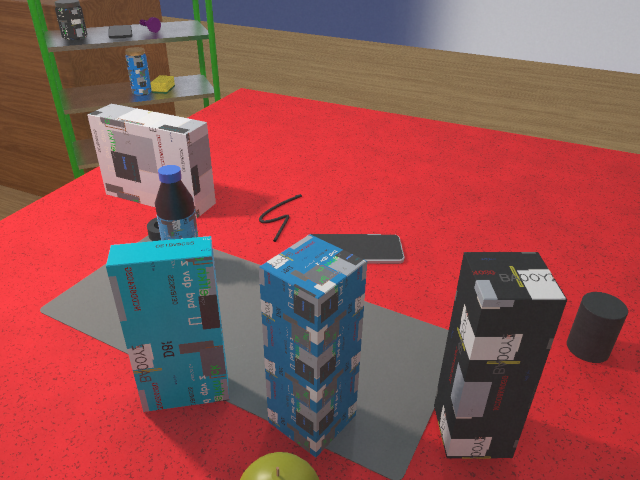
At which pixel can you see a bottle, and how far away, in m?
[174, 206], 0.740 m

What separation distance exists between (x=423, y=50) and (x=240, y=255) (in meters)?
4.414

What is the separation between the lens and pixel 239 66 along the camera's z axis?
4.316 m

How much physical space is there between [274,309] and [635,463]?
0.405m

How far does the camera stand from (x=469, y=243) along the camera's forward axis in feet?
2.904

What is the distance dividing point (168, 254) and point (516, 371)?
1.091 feet

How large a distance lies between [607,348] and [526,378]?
0.232 metres

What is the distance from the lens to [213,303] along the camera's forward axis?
0.531 metres

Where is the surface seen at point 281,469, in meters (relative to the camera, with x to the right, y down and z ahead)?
(-0.033, 0.197, 0.464)

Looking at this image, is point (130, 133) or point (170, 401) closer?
point (170, 401)

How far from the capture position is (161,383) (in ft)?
1.895

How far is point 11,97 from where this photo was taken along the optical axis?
2260 mm

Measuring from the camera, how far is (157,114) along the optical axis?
3.026 ft

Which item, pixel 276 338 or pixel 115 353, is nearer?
pixel 276 338

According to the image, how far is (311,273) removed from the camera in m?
0.462

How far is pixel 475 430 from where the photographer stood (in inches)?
20.79

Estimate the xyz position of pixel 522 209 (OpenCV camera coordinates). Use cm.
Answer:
(36.6, -5.5, 97.9)

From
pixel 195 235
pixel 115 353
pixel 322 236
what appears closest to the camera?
pixel 115 353
